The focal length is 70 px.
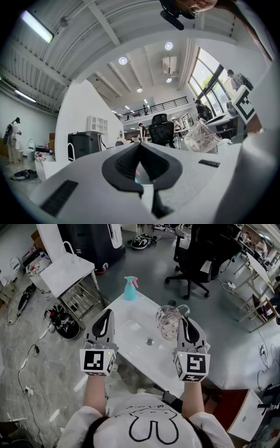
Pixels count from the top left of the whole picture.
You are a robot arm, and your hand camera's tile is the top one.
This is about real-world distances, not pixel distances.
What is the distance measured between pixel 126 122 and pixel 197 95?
7.454m

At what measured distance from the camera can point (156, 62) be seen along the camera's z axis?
4.759m

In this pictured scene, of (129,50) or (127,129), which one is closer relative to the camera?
(129,50)

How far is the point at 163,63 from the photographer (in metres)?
4.235

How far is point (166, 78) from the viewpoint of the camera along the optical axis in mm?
6515

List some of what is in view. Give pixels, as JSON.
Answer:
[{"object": "pitcher", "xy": [202, 136]}]

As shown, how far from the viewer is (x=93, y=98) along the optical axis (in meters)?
2.826

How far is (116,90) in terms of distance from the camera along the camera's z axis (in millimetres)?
7308

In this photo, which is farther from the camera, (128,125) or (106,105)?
(128,125)

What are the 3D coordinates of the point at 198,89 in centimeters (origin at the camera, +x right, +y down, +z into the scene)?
(494.3, -173.6, 419.3)

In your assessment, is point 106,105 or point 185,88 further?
point 185,88

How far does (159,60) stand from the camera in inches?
183.09

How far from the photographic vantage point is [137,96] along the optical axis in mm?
7874

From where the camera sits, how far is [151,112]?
675.2cm

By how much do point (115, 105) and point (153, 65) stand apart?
20.572 feet

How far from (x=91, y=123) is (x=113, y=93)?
612.0 centimetres

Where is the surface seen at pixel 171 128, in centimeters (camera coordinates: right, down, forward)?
(57.9, 31.5, 109.0)

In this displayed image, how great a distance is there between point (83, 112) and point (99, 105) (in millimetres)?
1123
